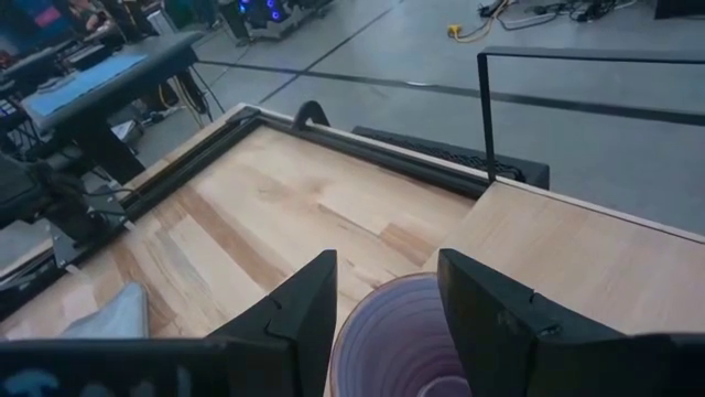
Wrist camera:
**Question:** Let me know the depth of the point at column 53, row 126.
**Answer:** The point at column 53, row 126 sits about 83.1 centimetres away.

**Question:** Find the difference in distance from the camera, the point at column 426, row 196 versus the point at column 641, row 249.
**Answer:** 17.9 centimetres, approximately.

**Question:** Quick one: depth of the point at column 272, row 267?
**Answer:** Somewhere near 43.9 centimetres.

